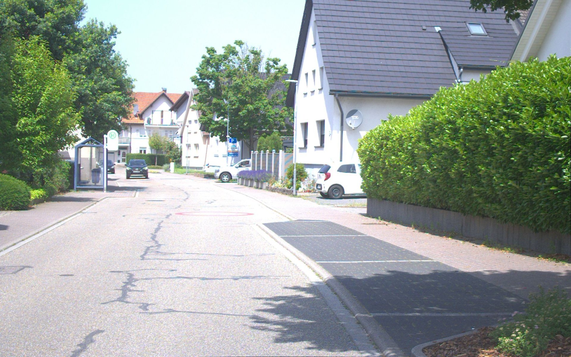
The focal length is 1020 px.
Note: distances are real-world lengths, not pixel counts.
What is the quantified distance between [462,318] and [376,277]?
12.3 ft

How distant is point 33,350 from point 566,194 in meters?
9.48

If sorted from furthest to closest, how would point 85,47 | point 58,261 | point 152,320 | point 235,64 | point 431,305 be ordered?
point 235,64 → point 85,47 → point 58,261 → point 431,305 → point 152,320

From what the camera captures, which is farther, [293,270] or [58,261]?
[58,261]

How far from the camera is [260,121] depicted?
77.1 m

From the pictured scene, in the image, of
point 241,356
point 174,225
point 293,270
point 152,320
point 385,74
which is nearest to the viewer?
point 241,356

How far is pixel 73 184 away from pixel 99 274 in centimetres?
3293

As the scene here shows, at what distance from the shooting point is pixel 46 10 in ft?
165

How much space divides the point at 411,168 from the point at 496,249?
6261 millimetres

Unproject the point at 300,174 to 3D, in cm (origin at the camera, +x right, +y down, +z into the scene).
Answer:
(81, 0, 4795)

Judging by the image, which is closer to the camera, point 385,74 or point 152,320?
point 152,320

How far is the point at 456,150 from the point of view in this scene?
19905 millimetres

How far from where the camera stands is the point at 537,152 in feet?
52.2

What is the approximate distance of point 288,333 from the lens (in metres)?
9.33

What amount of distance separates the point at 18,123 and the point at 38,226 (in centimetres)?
1164

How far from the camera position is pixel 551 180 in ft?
51.2

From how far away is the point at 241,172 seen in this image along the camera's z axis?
73.0m

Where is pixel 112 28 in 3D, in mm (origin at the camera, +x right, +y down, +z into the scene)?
(-8814, -7498, 52427)

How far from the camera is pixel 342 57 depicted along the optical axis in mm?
44708

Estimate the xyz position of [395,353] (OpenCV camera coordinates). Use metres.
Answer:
(0.90, 1.43, 8.23)

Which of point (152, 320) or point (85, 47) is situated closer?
point (152, 320)

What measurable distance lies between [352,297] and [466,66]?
34.7 meters

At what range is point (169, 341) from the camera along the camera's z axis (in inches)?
352
